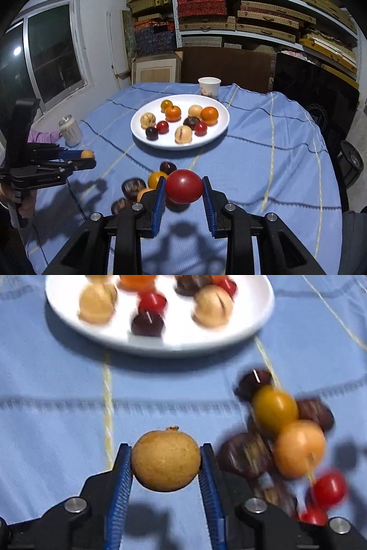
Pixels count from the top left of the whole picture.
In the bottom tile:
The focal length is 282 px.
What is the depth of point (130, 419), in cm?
22.1
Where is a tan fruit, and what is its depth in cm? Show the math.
Pixel: (165, 459)
Edges: (159, 430), (173, 491)
Apparent size = √((173 - 159)² + (491 - 430)²) = 63 px
True size ≈ 2.6 cm
Depth = focal length · true size / apparent size = 282 · 2.6 / 63 = 11.6 cm
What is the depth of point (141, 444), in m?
0.11
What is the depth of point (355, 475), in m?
0.20
